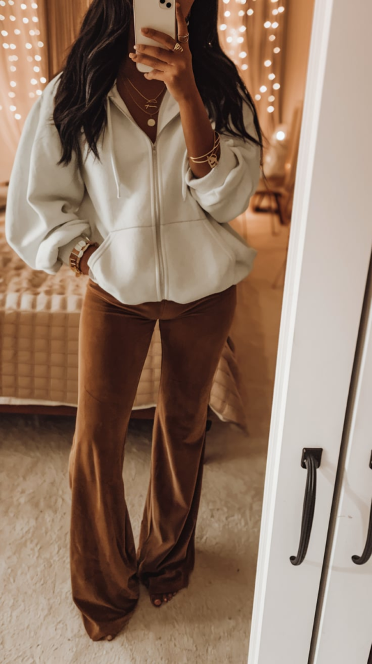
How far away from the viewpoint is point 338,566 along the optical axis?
0.54 metres

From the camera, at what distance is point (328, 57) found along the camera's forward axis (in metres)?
0.37

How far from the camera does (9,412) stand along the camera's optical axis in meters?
1.80

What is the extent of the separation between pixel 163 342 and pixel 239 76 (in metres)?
0.51

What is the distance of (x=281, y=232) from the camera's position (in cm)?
399

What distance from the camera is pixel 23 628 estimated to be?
1.20m

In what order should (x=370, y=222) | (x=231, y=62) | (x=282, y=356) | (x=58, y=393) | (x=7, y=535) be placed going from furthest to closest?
(x=58, y=393) > (x=7, y=535) > (x=231, y=62) > (x=282, y=356) > (x=370, y=222)

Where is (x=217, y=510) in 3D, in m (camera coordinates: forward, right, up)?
(1.56, 0.09, -0.53)

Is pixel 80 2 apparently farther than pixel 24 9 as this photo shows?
No

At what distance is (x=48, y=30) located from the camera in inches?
99.4

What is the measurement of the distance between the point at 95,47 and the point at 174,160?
22 cm

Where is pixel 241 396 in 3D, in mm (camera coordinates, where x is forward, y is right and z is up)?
(2043, 215, -250)

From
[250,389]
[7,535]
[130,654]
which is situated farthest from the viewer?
[250,389]

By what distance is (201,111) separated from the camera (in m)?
0.85

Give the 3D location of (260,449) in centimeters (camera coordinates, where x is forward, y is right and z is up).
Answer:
(183, 26, -41)

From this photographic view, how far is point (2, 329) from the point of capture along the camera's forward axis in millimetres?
1691

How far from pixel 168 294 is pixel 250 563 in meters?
0.83

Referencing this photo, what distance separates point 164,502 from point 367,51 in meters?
1.06

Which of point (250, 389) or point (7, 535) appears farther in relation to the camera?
point (250, 389)

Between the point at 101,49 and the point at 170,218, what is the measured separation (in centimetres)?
29

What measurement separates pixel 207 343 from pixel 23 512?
86 cm

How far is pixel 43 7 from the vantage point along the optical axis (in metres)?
2.44

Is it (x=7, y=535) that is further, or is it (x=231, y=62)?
(x=7, y=535)
